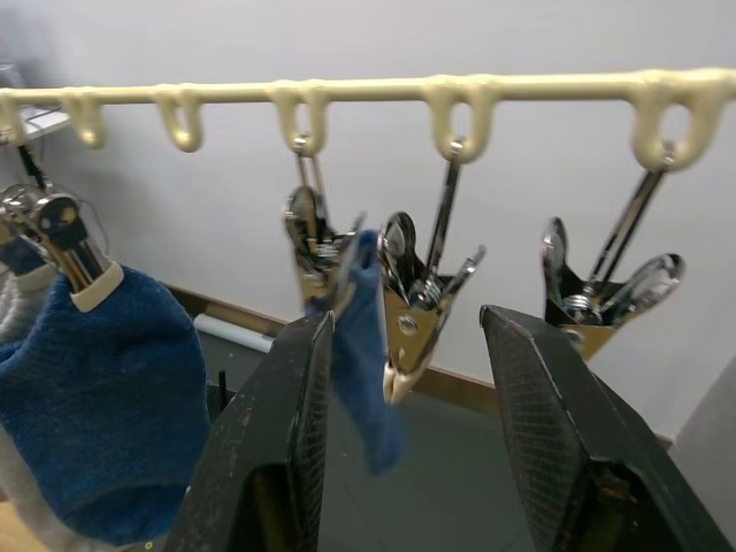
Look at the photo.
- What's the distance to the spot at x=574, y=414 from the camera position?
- 0.064 m
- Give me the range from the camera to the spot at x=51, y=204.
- 0.168 m
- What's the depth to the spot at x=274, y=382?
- 0.072 m
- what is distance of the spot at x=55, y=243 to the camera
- 0.171 m
